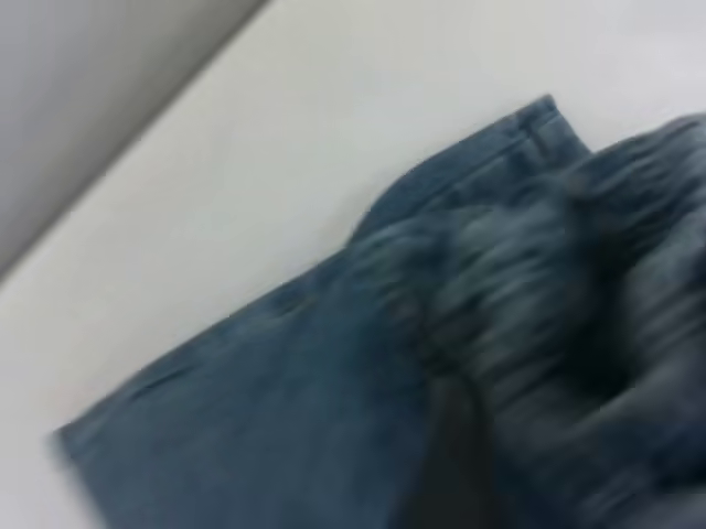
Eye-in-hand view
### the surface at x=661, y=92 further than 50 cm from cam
no

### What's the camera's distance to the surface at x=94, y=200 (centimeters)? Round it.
Depth: 29 cm.

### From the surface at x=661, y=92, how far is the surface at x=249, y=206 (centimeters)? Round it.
Somewhere around 17 cm.

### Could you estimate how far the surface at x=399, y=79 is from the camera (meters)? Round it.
0.28 m.

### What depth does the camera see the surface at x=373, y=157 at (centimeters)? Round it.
27 cm, roughly.

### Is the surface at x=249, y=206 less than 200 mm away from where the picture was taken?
no

